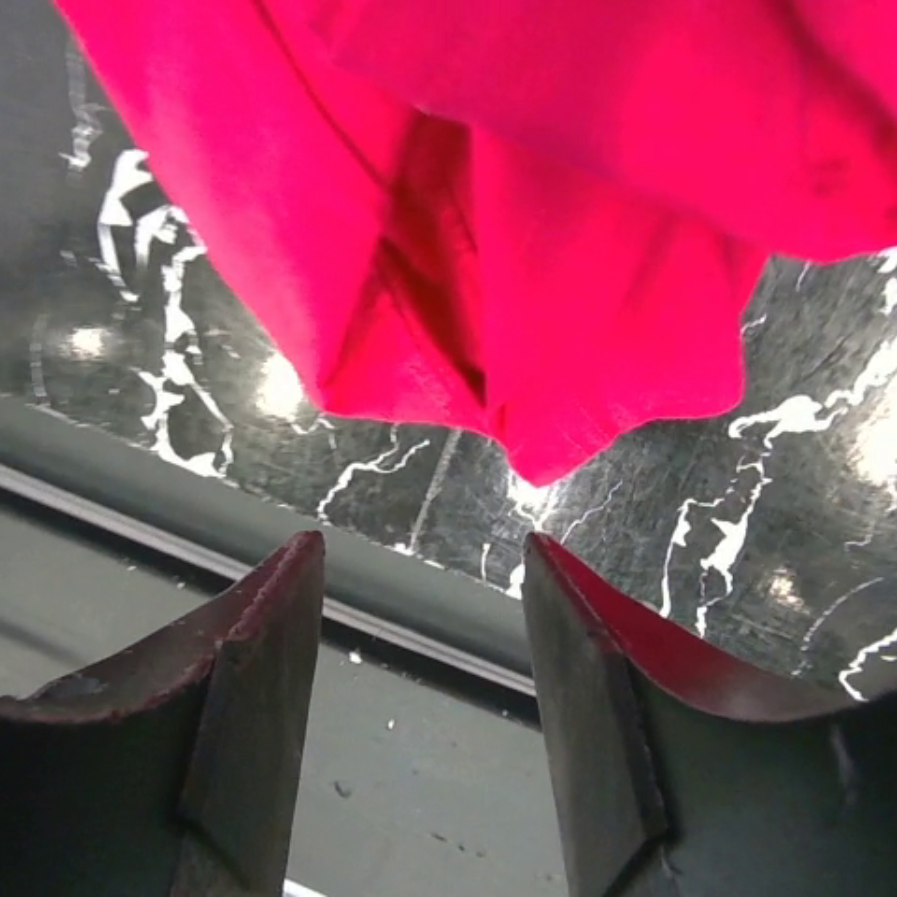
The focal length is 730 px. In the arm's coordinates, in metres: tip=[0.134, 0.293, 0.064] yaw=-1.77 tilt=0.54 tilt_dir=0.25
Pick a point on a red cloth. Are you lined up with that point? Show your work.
Red cloth: at (498, 215)
Going straight down, the gripper lands at: (473, 453)
Error right in the picture ≈ 0.013 m
Error up in the picture ≈ 0.065 m
Picture right, in the arm's axes = (cos(yaw), sin(yaw)) = (cos(-1.77), sin(-1.77)) = (-0.198, -0.980)
Picture up, in the arm's axes = (-sin(yaw), cos(yaw)) = (0.980, -0.198)
Move = error right · picture right + error up · picture up = 0.013 · (-0.198, -0.980) + 0.065 · (0.980, -0.198) = (0.061, -0.026) m
Target = tip + move = (0.134, 0.293) + (0.061, -0.026) = (0.195, 0.267) m
Distance to move = √(0.061² + (-0.026)²) = 0.066 m
Lined up (within 0.02 m)? 0.066 ≥ 0.02, so no
